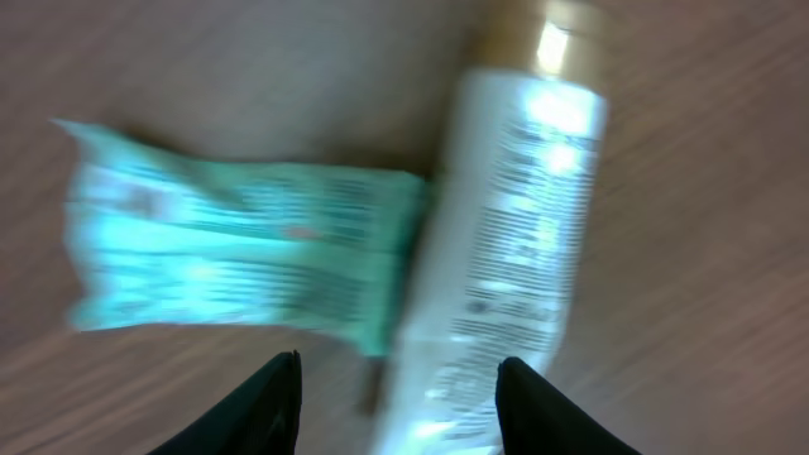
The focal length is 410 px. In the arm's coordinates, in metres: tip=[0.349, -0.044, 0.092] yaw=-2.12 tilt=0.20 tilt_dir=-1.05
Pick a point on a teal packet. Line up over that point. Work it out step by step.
Teal packet: at (211, 242)
Spot straight below the gripper: (381, 253)
Gap right in the picture ~ -0.075 m
Gap up in the picture ~ 0.006 m
Picture right, in the arm's axes = (cos(yaw), sin(yaw)) = (cos(-2.12), sin(-2.12)) = (-0.522, -0.853)
Picture up, in the arm's axes = (-sin(yaw), cos(yaw)) = (0.853, -0.522)
Move = gap right * picture right + gap up * picture up = -0.075 * (-0.522, -0.853) + 0.006 * (0.853, -0.522) = (0.044, 0.061) m
Goal = tip + move = (0.349, -0.044) + (0.044, 0.061) = (0.393, 0.017) m
Length of the move = sqrt(0.044**2 + 0.061**2) = 0.075 m
Lined up before moving (within 0.02 m)? 0.075 >= 0.02, so no
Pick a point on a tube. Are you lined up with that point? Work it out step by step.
Tube: at (489, 291)
Spot straight below the gripper: (381, 253)
Gap right in the picture ~ 0.042 m
Gap up in the picture ~ -0.009 m
Picture right, in the arm's axes = (cos(yaw), sin(yaw)) = (cos(-2.12), sin(-2.12)) = (-0.522, -0.853)
Picture up, in the arm's axes = (-sin(yaw), cos(yaw)) = (0.853, -0.522)
Move = gap right * picture right + gap up * picture up = 0.042 * (-0.522, -0.853) + (-0.009) * (0.853, -0.522) = (-0.030, -0.031) m
Goal = tip + move = (0.349, -0.044) + (-0.030, -0.031) = (0.319, -0.075) m
Length of the move = sqrt((-0.030)**2 + (-0.031)**2) = 0.043 m
Lined up (within 0.02 m)? 0.043 >= 0.02, so no
